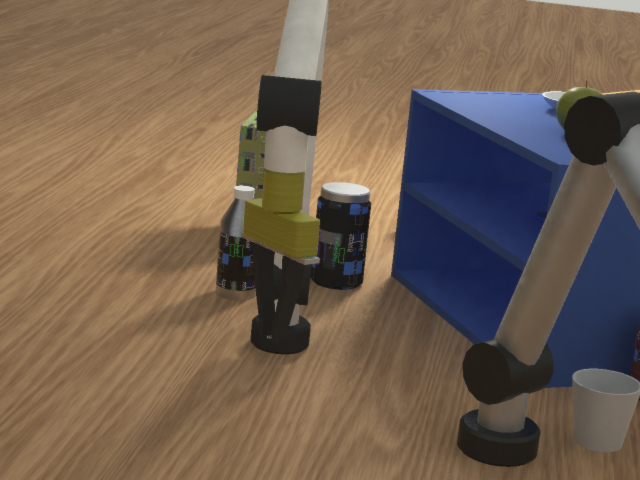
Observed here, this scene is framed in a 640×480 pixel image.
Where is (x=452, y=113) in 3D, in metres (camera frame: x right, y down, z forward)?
(0.191, -0.182, 2.098)

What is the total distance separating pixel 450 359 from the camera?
6.468 ft

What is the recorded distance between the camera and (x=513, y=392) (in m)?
1.627

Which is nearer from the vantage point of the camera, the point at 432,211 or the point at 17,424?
the point at 17,424

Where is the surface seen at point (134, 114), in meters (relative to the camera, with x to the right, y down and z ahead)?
(-0.423, -0.286, 3.320)

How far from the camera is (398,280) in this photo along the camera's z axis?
7.505 ft

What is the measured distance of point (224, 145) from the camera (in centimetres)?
310.0

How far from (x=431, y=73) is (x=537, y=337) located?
2.725m

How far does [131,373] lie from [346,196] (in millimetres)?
508

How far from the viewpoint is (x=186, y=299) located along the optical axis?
2109 millimetres

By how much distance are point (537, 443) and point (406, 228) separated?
67.6 cm

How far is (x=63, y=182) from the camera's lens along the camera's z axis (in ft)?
8.792

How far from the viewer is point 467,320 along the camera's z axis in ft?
6.873

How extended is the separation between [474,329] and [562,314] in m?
0.208

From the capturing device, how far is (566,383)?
1911 mm

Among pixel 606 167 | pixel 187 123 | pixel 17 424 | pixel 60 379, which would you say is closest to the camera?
pixel 606 167

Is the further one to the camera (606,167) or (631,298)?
(631,298)
